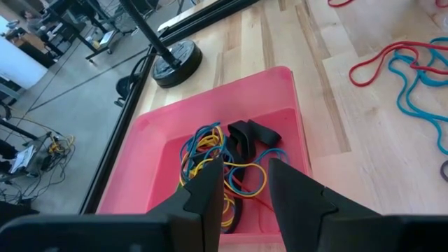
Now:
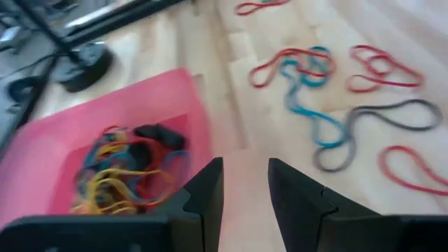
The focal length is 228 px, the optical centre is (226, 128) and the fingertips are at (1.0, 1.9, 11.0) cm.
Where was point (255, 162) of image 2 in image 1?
[360, 167]
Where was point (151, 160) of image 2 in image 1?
[247, 155]
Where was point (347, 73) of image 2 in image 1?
out of view
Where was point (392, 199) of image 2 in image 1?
out of view
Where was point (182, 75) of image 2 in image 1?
[283, 72]
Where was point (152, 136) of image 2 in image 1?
[246, 132]
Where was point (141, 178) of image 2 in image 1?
[239, 171]
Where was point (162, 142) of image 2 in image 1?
[256, 139]
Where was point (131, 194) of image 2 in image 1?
[229, 185]
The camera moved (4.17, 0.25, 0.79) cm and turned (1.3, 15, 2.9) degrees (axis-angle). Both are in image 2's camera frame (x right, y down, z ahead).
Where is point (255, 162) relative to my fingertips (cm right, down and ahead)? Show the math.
Same point in image 1: (360, 167)
Lens distortion: small
Corrected for the turn = (360, 167) rotated by (-1.3, -15, -2.9) degrees = (291, 163)
Disparity in x = 291 - 255 = 36 px
Pixels from centre = 291 - 226 = 65 px
Depth = (focal length * move right - pixels from centre * move ahead) / disparity = (228 * 4.17 - 65 * 0.79) / 36 = (950.76 - 51.35) / 36 = 899.41 / 36 = 25.0 cm
Right of the camera = (x - centre x) * depth / focal length = (255 - 226) * 25.0 / 228 = 3.2 cm
Down from the camera = (y - centre y) * depth / focal length = (162 - 128) * 25.0 / 228 = 3.7 cm
Offset = (right, down, depth) - fingertips = (3.2, 3.7, 25.0) - (1.0, 1.9, 11.0) = (2.2, 1.8, 14.0) cm
Between the fingers? no
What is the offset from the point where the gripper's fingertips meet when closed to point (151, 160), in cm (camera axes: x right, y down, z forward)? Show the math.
Same point in image 1: (247, 155)
Lens distortion: small
Corrected for the turn = (247, 155) rotated by (-1.3, -15, -2.9) degrees = (188, 161)
Disparity in x = 188 - 151 = 37 px
Pixels from centre = 188 - 226 = -38 px
Depth = (focal length * move right - pixels from centre * move ahead) / disparity = (228 * 4.17 - (-38) * 0.79) / 37 = (950.76 - (-30.02)) / 37 = 980.78 / 37 = 26.5 cm
Right of the camera = (x - centre x) * depth / focal length = (151 - 226) * 26.5 / 228 = -8.7 cm
Down from the camera = (y - centre y) * depth / focal length = (160 - 128) * 26.5 / 228 = 3.7 cm
Offset = (right, down, depth) - fingertips = (-8.7, 3.7, 26.5) - (1.0, 1.9, 11.0) = (-9.7, 1.8, 15.5) cm
Between the fingers? no
